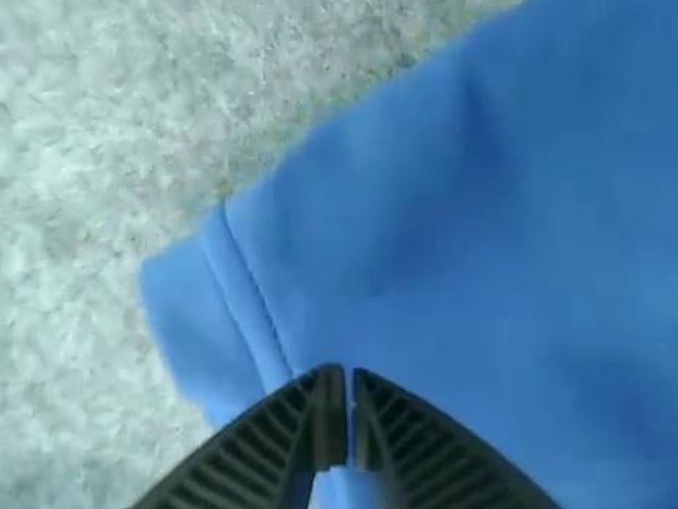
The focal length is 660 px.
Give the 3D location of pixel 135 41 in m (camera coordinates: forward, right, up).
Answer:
(0.172, -0.051, 0.053)

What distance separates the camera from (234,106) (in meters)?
0.172

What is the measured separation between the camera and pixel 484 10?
0.162 metres

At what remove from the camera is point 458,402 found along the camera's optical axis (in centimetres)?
16.5

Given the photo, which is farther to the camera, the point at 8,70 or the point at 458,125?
the point at 8,70

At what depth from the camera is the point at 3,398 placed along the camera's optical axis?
191mm

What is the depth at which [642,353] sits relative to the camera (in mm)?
160

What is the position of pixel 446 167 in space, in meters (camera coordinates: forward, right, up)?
(0.158, 0.026, 0.021)

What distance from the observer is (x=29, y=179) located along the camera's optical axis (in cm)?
18.1

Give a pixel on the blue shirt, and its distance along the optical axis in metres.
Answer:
(620, 215), 0.156 metres

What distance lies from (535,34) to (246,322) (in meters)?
0.098

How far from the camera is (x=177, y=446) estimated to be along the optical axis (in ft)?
0.620

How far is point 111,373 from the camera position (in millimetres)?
187

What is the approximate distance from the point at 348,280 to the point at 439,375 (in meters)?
0.033

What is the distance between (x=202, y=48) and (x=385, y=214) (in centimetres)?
6.3

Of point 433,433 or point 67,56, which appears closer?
point 433,433
